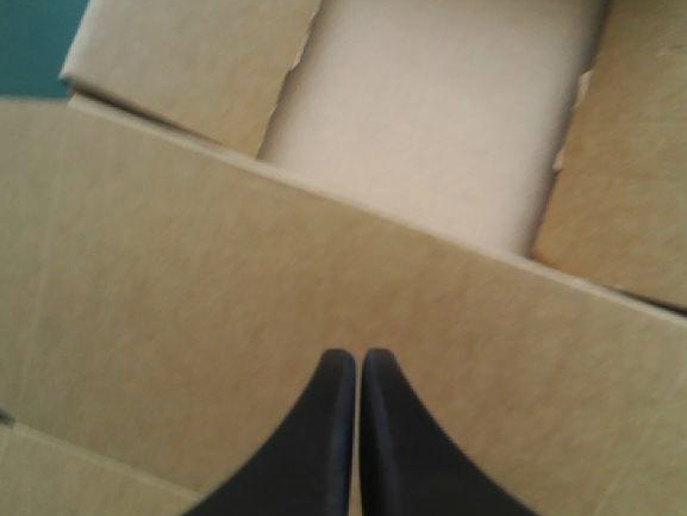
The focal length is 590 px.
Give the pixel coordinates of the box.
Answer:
(211, 278)

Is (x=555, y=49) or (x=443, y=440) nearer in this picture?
(x=443, y=440)

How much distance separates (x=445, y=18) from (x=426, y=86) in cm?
4.4

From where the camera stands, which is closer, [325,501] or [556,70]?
[325,501]

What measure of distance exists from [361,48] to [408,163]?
7.7cm

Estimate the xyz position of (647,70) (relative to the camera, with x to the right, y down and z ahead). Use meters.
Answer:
(0.152, -0.094, 0.292)

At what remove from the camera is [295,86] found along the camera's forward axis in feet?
1.150

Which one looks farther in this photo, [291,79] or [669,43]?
[291,79]

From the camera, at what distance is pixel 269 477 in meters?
0.076

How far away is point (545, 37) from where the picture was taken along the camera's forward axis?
34.9 centimetres

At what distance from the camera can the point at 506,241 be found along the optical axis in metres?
0.340

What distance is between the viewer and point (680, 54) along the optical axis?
27.8 centimetres

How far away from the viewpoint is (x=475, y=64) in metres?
0.349

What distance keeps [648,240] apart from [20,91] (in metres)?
0.354

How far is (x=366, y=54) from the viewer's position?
35.1 cm

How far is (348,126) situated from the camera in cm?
34.8

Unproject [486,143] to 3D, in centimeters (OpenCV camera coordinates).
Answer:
(8.4, -6.8, 34.5)

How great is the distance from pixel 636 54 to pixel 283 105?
193 mm
